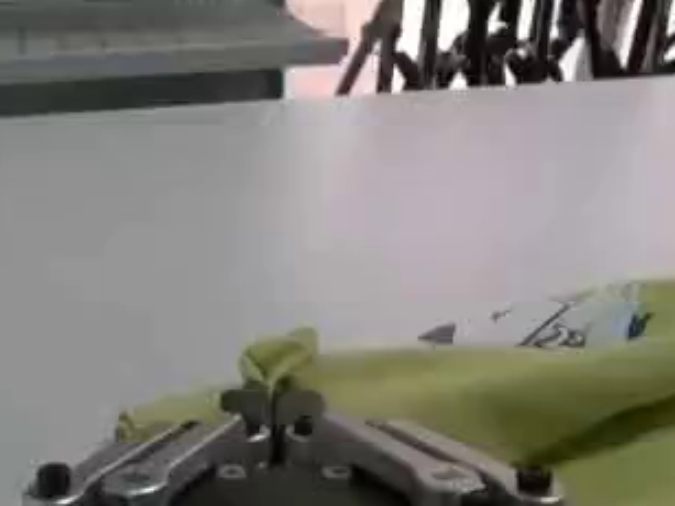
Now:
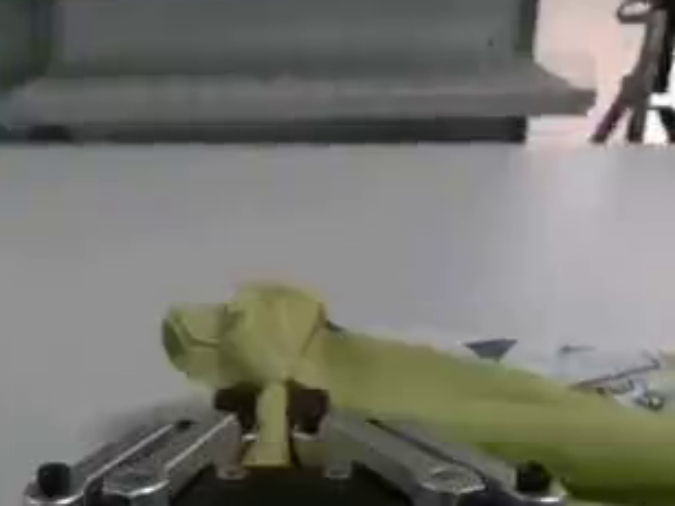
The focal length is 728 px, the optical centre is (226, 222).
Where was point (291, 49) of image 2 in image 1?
[42, 3]
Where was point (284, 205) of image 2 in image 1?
[74, 186]
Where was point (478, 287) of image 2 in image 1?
[296, 260]
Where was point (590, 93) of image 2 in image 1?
[343, 43]
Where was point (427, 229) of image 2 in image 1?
[232, 200]
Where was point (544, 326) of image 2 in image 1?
[369, 296]
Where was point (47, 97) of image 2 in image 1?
out of view
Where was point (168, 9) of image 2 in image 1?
out of view
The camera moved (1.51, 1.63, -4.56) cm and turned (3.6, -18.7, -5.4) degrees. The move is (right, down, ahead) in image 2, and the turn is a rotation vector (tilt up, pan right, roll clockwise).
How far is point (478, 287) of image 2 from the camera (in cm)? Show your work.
In image 1: (296, 260)
Lens distortion: small
Without the rotation = (296, 260) rotated by (-3.6, 18.7, 5.4) degrees = (547, 331)
Disparity in x = 547 - 478 = 69 px
Pixels from centre = 547 - 226 = 321 px
Depth = (focal length * move right - pixels from centre * move ahead) / disparity = (728 * 1.51 - 321 * (-4.56)) / 69 = (1099.28 - (-1463.76)) / 69 = 2563.04 / 69 = 37.1 cm
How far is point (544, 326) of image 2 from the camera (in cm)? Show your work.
In image 1: (369, 296)
Lens distortion: small
Without the rotation = (369, 296) rotated by (-3.6, 18.7, 5.4) degrees = (634, 383)
Disparity in x = 634 - 544 = 90 px
Pixels from centre = 634 - 226 = 408 px
Depth = (focal length * move right - pixels from centre * move ahead) / disparity = (728 * 1.51 - 408 * (-4.56)) / 90 = (1099.28 - (-1860.48)) / 90 = 2959.76 / 90 = 32.9 cm
